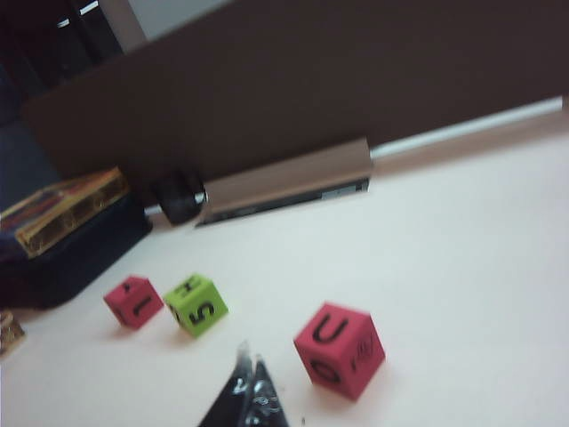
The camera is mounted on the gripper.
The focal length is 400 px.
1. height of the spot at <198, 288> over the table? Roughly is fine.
approximately 2 in
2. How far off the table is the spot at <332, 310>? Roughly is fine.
approximately 2 in
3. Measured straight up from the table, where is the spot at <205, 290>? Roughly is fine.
approximately 2 in
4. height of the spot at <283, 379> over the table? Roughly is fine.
approximately 0 in
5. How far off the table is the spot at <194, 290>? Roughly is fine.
approximately 2 in
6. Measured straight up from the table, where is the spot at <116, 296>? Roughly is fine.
approximately 2 in
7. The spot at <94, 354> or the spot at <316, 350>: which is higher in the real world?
the spot at <316, 350>
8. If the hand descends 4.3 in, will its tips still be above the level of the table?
yes
